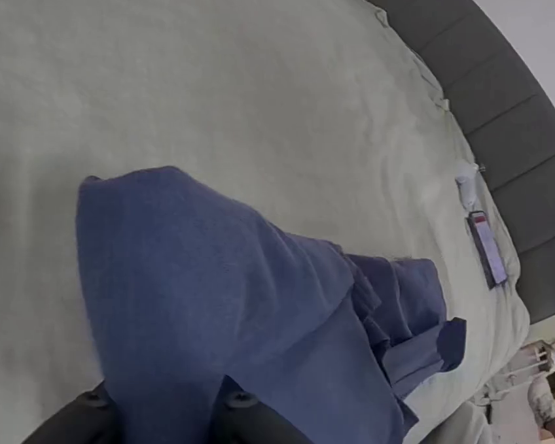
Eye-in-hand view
Measured from the camera, is the point at (29,241) farther than the point at (460,186)?
nope
depth of the point at (360,151)
(in millimetres)
444
From where the camera stands, is the point at (16,199) or the point at (234,416) closer?
point at (234,416)
How far from the camera would you say the point at (33,220) is? (in millimetres)
146
From the viewpoint of this shot, is the point at (14,290) under 62 mm away?
nope
Could you tell me how far apart the point at (460,186) and the point at (16,199) really are? (in millimetres)
823
